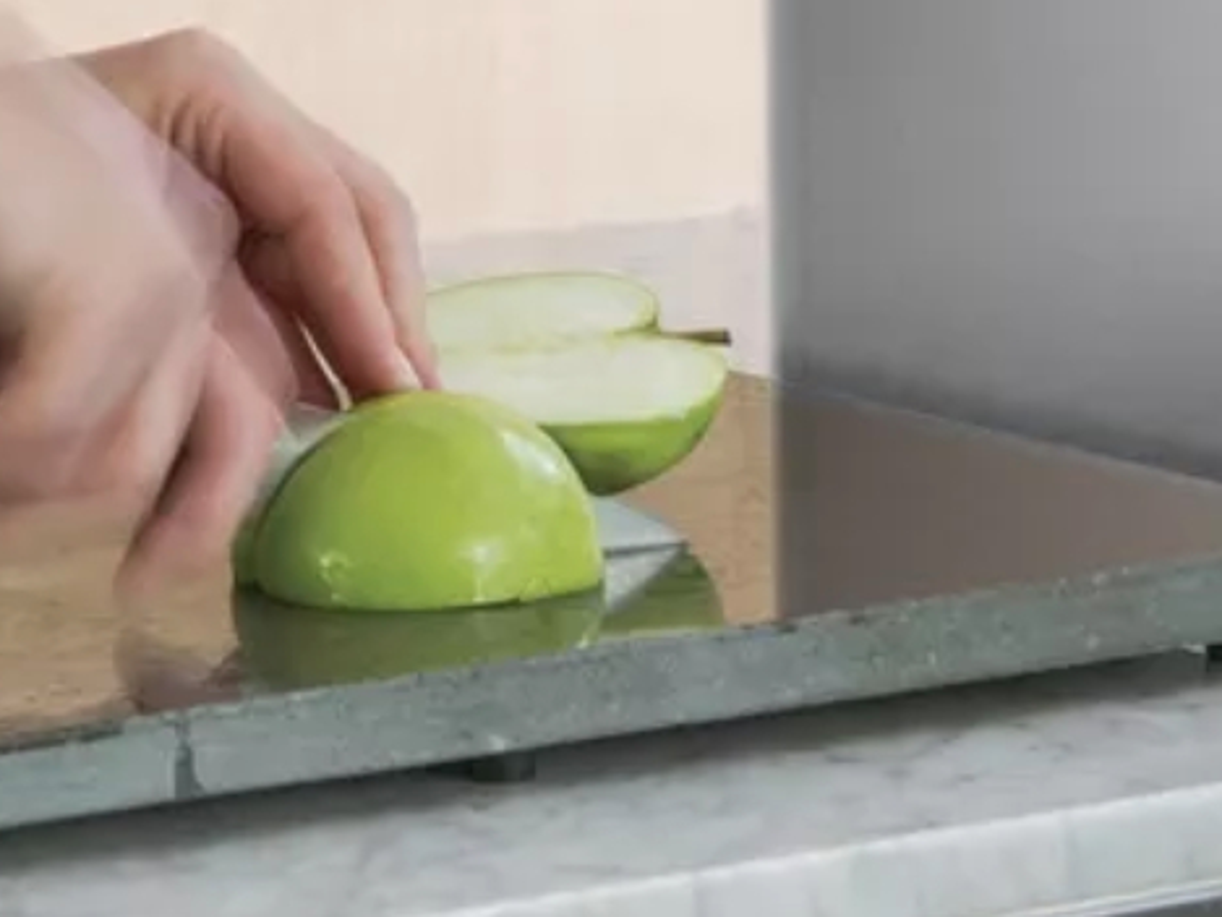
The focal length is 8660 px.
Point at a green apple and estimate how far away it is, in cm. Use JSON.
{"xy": [400, 641], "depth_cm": 139.3}
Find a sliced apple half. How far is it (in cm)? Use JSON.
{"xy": [607, 398], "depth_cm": 149.8}
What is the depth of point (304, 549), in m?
1.407
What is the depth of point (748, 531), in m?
1.469
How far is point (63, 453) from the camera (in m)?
1.451
